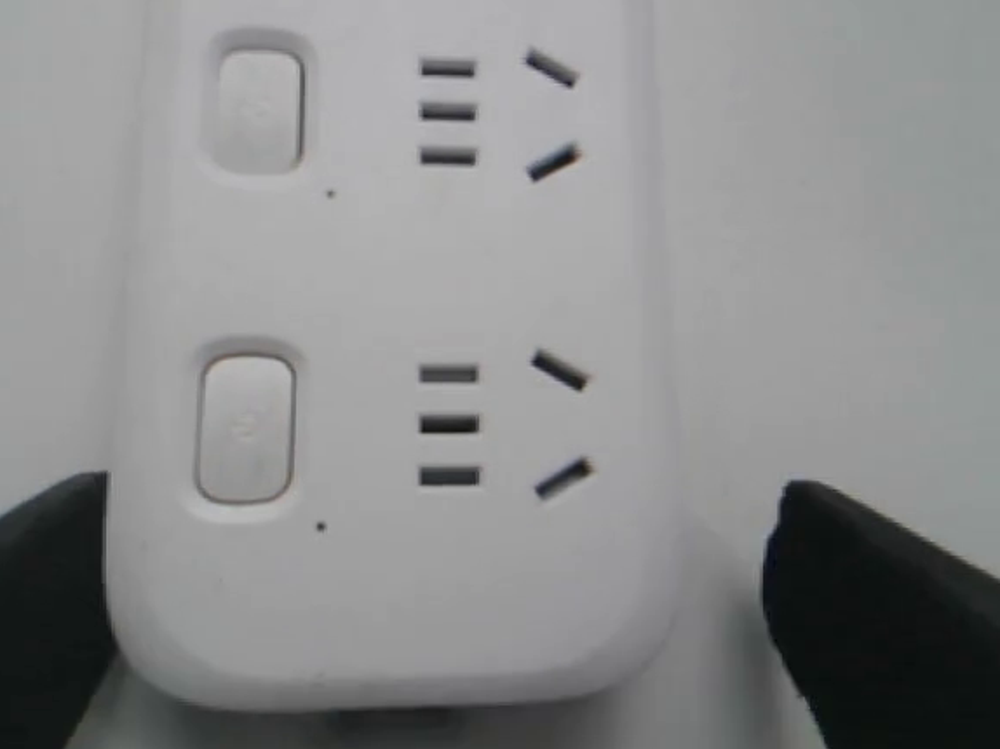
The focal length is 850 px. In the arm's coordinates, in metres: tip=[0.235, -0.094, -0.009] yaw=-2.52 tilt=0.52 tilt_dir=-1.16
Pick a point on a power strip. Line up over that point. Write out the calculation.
Power strip: at (394, 493)
Going straight down, the gripper lands at: (451, 578)
Error right in the picture ~ -0.010 m
Error up in the picture ~ 0.012 m
Picture right, in the arm's axes = (cos(yaw), sin(yaw)) = (cos(-2.52), sin(-2.52)) = (-0.813, -0.582)
Picture up, in the arm's axes = (-sin(yaw), cos(yaw)) = (0.582, -0.813)
Move = error right * picture right + error up * picture up = -0.010 * (-0.813, -0.582) + 0.012 * (0.582, -0.813) = (0.015, -0.004) m
Goal = tip + move = (0.235, -0.094) + (0.015, -0.004) = (0.250, -0.098) m
Length of the move = sqrt(0.015**2 + (-0.004)**2) = 0.016 m
Lined up already (within 0.02 m)? 0.016 < 0.02, so yes
